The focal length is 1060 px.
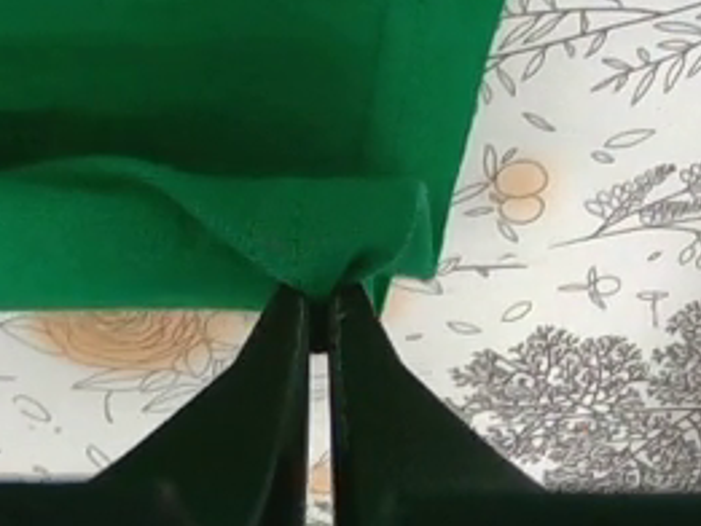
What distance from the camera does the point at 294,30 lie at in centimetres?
17.2

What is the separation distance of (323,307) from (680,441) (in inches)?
6.43

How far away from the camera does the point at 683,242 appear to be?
0.724 feet

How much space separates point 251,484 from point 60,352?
0.559ft

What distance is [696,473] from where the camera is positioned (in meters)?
0.277

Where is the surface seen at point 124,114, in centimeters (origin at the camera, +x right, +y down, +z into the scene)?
(-3.9, -2.6, 18.1)

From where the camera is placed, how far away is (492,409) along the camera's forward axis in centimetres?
25.7

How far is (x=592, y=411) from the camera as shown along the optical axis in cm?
25.9

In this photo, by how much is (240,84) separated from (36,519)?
0.149m

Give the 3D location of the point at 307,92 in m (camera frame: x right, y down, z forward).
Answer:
(-0.007, -0.029, 0.179)

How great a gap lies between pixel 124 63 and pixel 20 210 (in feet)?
0.099

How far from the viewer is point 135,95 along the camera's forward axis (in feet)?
0.585

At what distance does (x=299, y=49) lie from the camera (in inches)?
6.85

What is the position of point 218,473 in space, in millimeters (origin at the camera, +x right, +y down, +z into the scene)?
(-10, 16, 82)

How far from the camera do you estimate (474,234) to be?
217 millimetres

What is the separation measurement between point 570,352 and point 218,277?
104 millimetres

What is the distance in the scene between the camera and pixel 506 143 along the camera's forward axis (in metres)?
0.201
